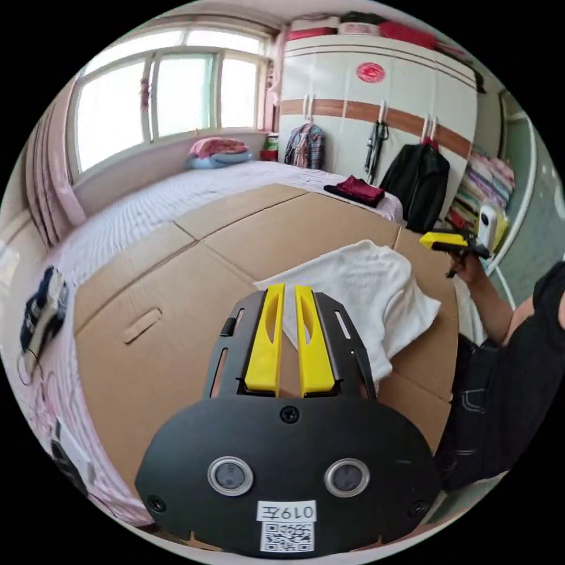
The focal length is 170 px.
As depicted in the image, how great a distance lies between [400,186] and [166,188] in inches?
97.35

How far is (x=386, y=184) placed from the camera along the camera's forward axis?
5.189 feet

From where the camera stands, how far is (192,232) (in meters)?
0.552

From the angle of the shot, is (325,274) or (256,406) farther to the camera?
(325,274)

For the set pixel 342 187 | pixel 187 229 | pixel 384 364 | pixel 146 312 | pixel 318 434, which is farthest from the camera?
pixel 342 187

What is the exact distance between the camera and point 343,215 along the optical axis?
700 mm

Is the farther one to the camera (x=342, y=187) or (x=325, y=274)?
(x=342, y=187)

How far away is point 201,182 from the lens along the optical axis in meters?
1.132

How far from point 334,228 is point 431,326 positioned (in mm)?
474

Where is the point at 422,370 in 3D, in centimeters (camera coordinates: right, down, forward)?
(28.7, 17.5, 24.9)

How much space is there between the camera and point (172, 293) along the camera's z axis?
362 mm

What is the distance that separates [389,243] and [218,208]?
2.502ft

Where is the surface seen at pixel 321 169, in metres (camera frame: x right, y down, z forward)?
(0.520, -1.680, 2.011)

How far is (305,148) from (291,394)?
8.734 feet

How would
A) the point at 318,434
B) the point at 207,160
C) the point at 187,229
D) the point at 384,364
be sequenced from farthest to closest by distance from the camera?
the point at 207,160 → the point at 187,229 → the point at 384,364 → the point at 318,434

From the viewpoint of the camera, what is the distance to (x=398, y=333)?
291 mm

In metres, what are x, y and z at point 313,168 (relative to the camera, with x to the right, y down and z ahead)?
(0.415, -1.680, 1.996)

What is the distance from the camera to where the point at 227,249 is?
480 millimetres

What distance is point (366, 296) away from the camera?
35.5cm

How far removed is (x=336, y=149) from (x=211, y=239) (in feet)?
7.770

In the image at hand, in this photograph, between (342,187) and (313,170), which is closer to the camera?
(342,187)

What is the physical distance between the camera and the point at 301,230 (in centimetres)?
57.6

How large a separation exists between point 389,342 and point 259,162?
2.251 meters
